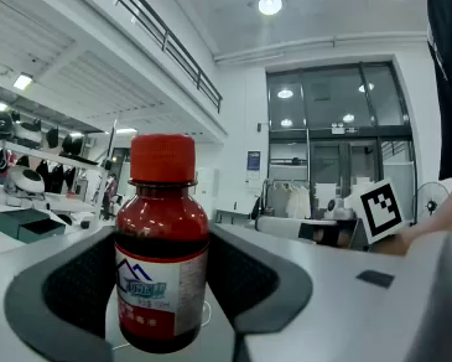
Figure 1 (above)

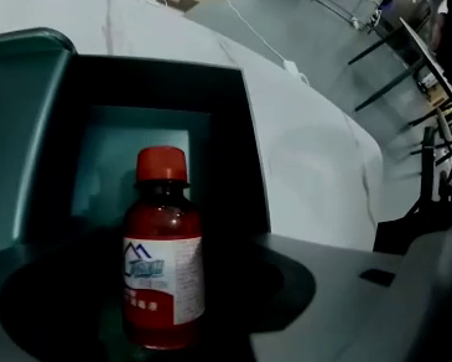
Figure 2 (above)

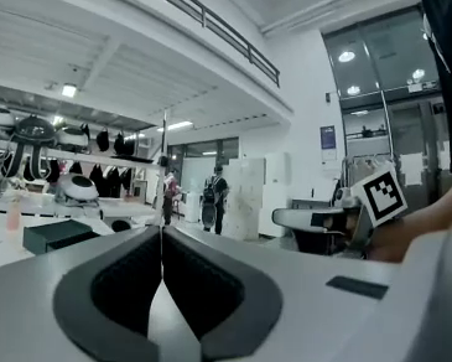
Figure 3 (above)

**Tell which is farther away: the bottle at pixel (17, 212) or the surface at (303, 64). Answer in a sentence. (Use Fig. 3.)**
It's the surface at (303, 64).

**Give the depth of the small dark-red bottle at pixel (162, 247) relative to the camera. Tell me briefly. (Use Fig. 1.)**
Close to 0.3 ft.

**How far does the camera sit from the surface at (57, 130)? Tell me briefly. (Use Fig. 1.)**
4.8 ft or so.

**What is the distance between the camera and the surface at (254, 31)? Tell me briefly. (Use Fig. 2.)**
4.4 ft or so.

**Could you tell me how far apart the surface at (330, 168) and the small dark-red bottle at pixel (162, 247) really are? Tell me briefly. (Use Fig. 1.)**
Looks like 16.2 ft.

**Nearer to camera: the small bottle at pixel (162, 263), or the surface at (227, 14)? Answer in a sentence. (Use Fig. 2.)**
The small bottle at pixel (162, 263) sits closer.

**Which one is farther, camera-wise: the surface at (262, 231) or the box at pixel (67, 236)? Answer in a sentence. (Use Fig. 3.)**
The surface at (262, 231) is deeper.

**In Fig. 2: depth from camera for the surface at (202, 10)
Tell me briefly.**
Close to 4.0 ft.

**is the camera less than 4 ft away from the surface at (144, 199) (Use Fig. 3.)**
no

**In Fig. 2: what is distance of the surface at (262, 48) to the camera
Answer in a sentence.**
That's 4.3 ft.

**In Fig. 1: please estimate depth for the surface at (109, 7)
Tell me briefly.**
3.5 ft.

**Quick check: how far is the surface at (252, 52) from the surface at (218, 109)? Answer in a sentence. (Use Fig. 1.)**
It comes to 5.8 ft.

